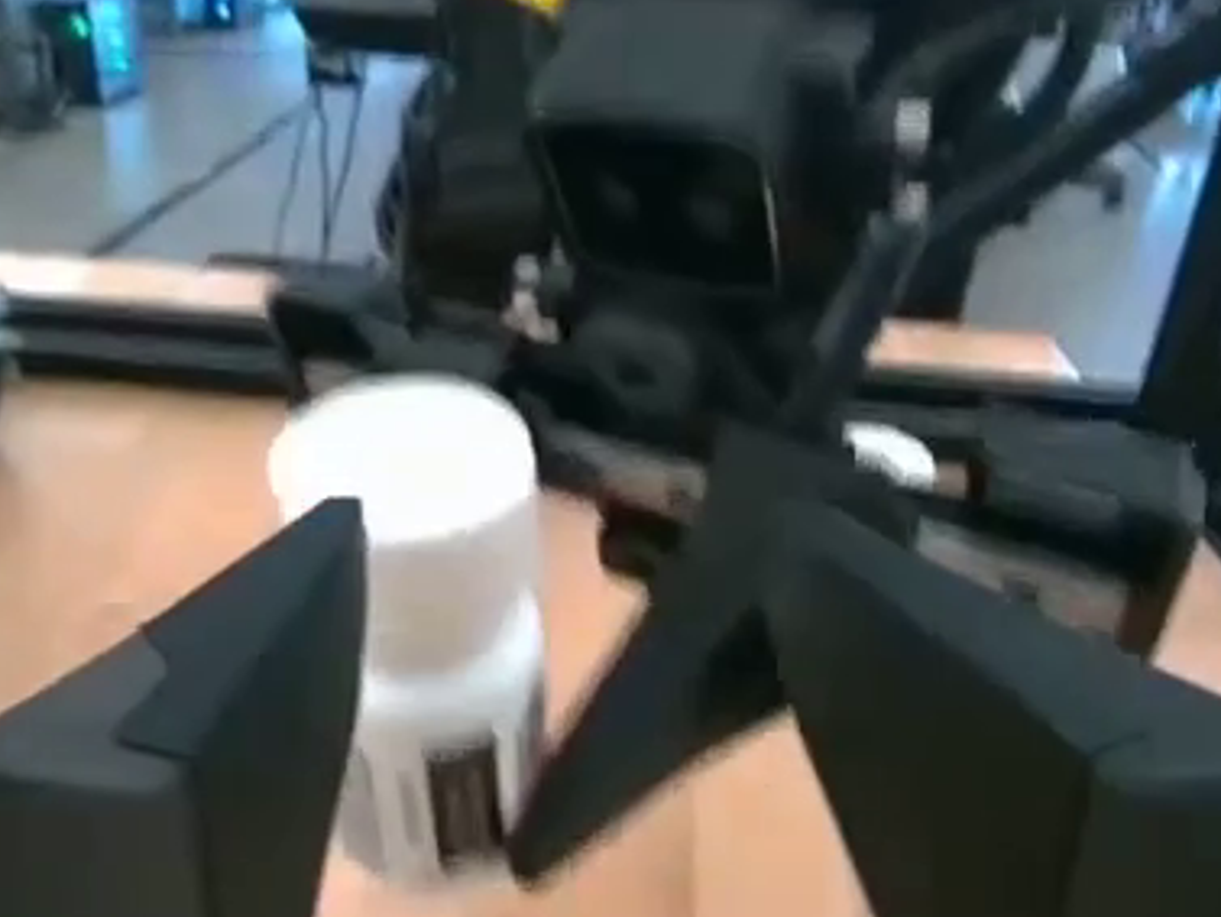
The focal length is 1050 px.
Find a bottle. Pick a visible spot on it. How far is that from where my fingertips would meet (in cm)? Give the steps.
Where the fingertips would meet: at (573, 550), depth ≈ 11.0 cm
Bottle: at (406, 442), depth ≈ 13.7 cm
Ahead = object depth − fingertip depth = 13.7 − 11.0 = 2.7 cm
Right of the fingertips ≈ -1.9 cm
Down from the fingertips ≈ -0.9 cm
Distance = √(ahead² + right² + down²) = √(2.7² + (-1.9)² + (-0.9)²) = 3.4 cm
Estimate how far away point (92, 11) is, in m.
4.64
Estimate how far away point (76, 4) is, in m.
4.62
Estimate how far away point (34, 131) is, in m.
4.26
